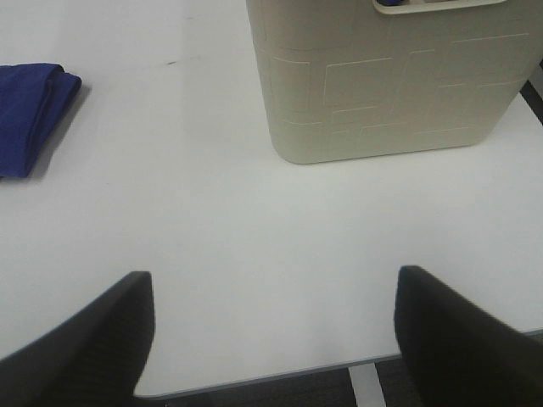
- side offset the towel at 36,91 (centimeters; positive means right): -21.4
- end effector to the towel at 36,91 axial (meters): 0.313
